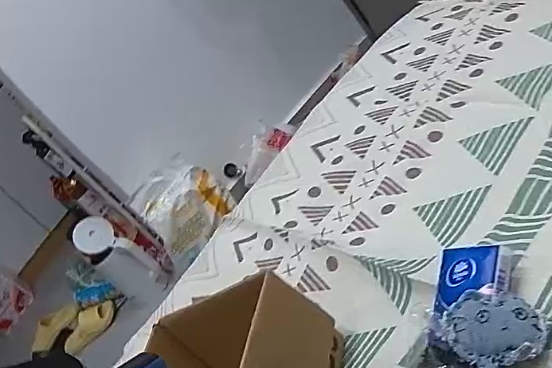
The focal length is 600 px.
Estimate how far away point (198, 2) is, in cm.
156.0
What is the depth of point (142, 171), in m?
1.552
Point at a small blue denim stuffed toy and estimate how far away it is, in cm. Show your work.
Location: (493, 331)
Opposite edges: (456, 354), (530, 306)
Size in pixels = sqrt((530 - 456)^2 + (354 - 306)^2) = 88 px
True size ≈ 5.5 cm
Depth = focal length * true size / size in pixels = 600 * 5.5 / 88 = 37.5 cm
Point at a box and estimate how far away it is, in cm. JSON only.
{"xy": [475, 267], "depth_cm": 38.9}
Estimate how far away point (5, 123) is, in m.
2.303
